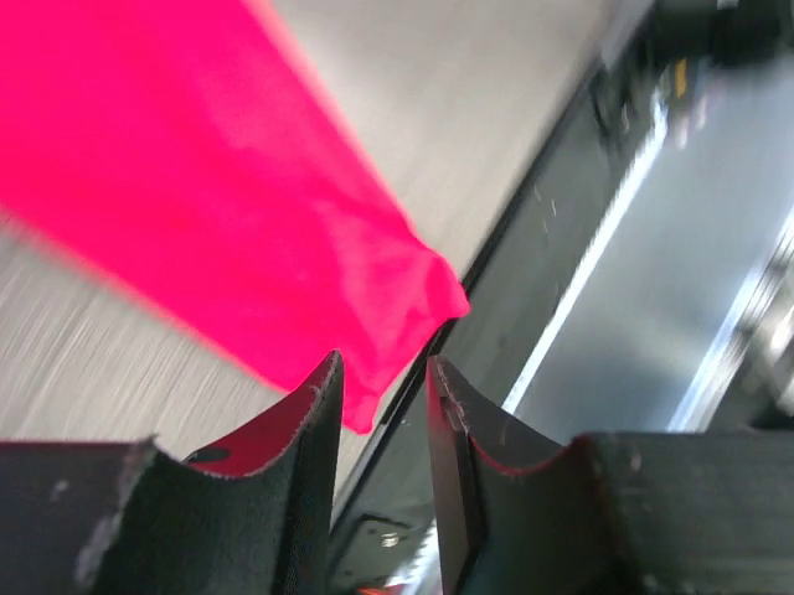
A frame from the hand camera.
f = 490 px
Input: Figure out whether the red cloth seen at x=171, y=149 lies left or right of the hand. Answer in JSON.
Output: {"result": "left"}
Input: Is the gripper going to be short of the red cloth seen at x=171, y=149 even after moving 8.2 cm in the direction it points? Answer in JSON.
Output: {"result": true}
